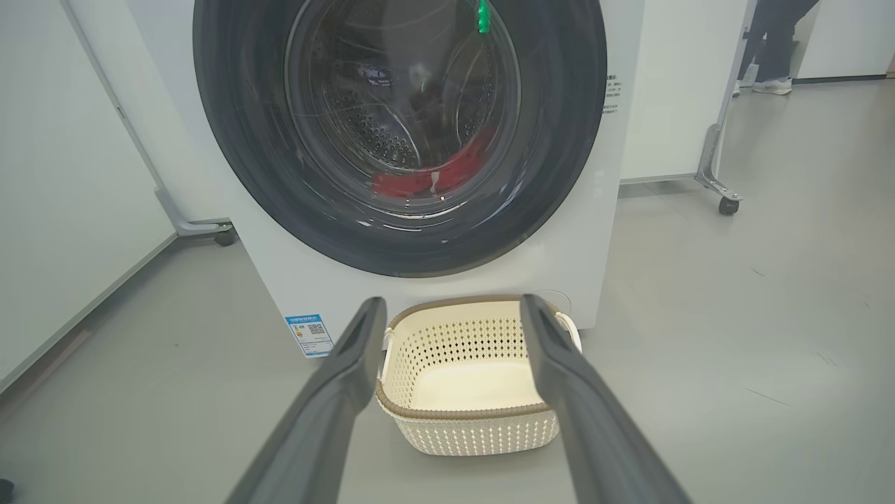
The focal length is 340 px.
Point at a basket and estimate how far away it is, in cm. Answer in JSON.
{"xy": [482, 437], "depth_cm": 41.2}
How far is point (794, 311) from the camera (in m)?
0.68
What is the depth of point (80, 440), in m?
0.48
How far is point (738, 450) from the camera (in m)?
0.48
